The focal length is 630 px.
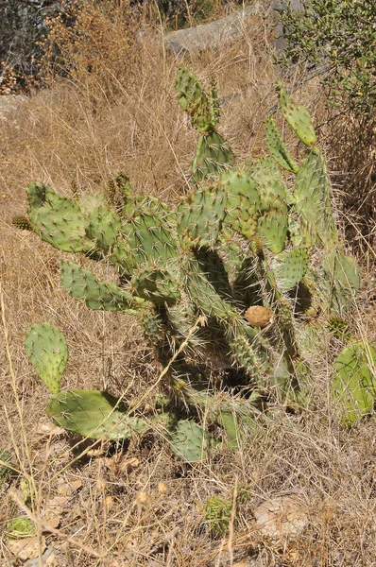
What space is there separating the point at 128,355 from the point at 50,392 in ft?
1.29

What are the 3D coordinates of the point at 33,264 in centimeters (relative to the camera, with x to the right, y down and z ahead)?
(-86, -11, 352)

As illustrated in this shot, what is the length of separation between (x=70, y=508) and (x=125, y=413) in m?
0.40

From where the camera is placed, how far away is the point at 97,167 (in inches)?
166

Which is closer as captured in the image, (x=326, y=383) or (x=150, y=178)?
(x=326, y=383)

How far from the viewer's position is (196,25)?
261 inches

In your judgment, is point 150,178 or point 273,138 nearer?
point 273,138

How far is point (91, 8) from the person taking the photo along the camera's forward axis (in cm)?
571

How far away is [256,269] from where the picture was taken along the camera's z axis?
2.12 m

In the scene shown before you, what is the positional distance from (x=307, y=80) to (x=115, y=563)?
10.2 ft

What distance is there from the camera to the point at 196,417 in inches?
95.2

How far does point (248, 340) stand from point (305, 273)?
42cm

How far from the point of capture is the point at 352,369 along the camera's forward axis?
2.30m

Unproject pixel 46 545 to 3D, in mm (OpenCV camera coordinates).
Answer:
(-492, 913, 2191)

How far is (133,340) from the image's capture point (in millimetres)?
2830

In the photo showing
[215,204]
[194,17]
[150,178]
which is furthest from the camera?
[194,17]

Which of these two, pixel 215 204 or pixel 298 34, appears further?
pixel 298 34

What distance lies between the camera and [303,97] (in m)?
3.97

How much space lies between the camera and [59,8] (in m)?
7.98

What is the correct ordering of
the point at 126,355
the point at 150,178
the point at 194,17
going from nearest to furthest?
the point at 126,355, the point at 150,178, the point at 194,17

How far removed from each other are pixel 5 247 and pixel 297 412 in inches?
86.7

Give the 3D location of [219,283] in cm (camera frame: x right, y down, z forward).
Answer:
(11, 0, 217)

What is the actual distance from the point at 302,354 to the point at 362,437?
1.31 feet
